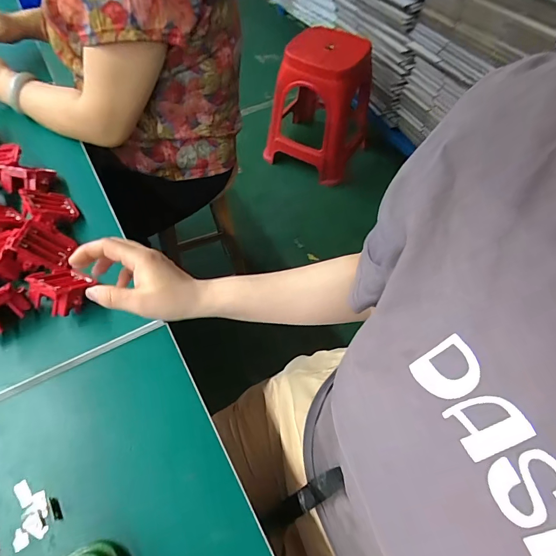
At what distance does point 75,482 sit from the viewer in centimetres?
36.8

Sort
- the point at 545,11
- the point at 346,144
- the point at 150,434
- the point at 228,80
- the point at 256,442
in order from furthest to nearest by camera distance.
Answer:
the point at 346,144 > the point at 545,11 > the point at 228,80 > the point at 256,442 > the point at 150,434

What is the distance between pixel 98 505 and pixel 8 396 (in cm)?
15.6

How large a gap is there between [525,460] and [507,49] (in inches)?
56.52

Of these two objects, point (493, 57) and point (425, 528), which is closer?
point (425, 528)

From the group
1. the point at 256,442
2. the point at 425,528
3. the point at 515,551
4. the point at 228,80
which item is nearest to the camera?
the point at 515,551

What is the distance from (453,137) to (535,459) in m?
0.184

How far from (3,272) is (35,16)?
60.1 cm

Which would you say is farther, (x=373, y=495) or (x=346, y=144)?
(x=346, y=144)

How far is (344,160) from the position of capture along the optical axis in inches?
66.52

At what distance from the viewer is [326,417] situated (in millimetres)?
459

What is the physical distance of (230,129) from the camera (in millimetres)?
808

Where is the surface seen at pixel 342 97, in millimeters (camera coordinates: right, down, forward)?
(269, -753, 1558)

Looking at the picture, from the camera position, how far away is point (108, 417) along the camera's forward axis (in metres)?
0.399

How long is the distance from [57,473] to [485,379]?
39.7 centimetres

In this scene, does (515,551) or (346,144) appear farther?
(346,144)

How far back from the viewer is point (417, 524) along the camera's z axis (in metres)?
0.241

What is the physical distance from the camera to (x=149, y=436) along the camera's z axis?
39.4cm

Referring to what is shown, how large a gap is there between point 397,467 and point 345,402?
5.7cm

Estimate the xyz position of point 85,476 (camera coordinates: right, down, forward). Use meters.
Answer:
(-0.192, 0.198, 0.371)

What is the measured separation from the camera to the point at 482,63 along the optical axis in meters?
1.283

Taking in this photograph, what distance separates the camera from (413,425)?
245mm

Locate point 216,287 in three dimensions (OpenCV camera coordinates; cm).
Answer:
(-6.7, 1.0, 40.6)
